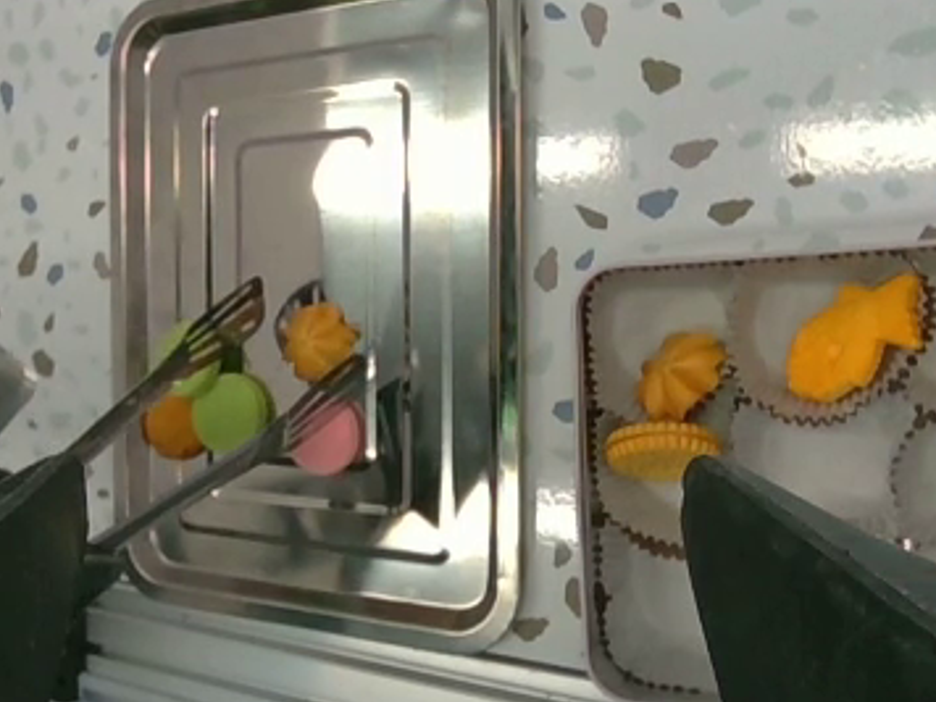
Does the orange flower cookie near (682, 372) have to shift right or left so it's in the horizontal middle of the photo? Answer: left
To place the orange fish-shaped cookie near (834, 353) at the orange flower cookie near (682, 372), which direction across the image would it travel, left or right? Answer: left
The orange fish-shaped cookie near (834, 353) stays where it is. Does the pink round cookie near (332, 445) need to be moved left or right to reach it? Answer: right
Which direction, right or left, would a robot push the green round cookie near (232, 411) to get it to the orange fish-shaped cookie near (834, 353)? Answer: right
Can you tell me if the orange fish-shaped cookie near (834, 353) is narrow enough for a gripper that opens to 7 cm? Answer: Yes
